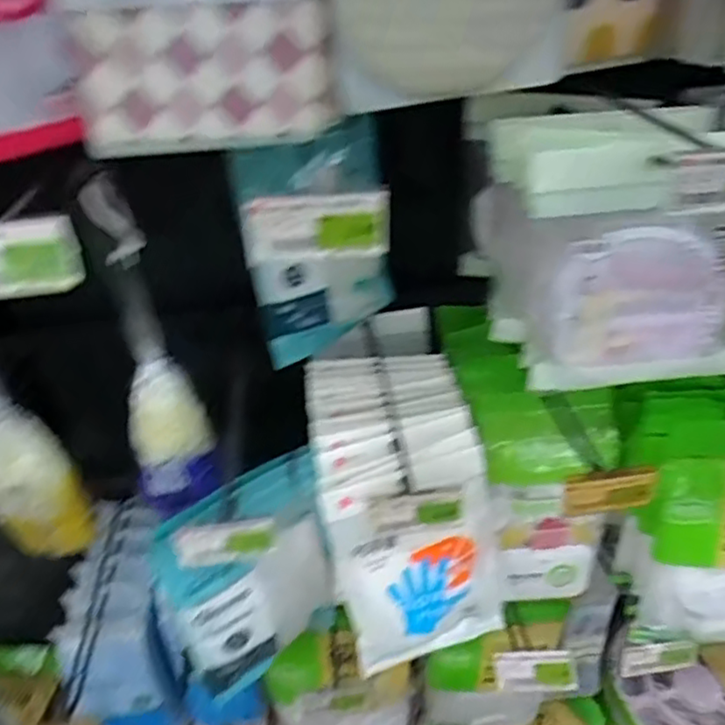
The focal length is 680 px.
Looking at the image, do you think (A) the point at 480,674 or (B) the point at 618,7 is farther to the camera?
(A) the point at 480,674

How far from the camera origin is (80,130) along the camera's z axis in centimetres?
43.1

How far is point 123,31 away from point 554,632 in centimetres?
79.7

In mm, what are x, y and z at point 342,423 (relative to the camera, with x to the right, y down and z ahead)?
(-20, 62, 697)

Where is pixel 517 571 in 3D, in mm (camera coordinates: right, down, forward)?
(173, 233, 761)

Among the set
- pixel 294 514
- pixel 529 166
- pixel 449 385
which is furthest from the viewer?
pixel 449 385

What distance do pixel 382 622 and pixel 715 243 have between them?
45.4cm

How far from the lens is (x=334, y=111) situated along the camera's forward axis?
1.467 ft

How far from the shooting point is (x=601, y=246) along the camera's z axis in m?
0.540

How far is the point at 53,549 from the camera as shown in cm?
72.9

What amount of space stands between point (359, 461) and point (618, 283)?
28.7cm

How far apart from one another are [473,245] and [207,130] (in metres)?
0.411

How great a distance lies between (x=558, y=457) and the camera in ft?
2.328

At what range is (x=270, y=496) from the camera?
66.5cm

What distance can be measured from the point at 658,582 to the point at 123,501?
73.2 cm

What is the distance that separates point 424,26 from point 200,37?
5.38 inches

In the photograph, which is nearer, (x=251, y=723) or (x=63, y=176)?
(x=63, y=176)

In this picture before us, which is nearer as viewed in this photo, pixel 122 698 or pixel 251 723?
pixel 122 698

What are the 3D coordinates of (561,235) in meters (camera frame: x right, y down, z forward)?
(0.157, -0.100, 0.537)

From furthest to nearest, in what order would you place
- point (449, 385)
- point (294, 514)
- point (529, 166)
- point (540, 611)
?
1. point (540, 611)
2. point (449, 385)
3. point (294, 514)
4. point (529, 166)

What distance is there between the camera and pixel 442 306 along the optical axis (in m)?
0.884

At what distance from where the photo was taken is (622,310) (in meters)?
0.565

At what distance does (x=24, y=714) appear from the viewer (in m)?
1.150
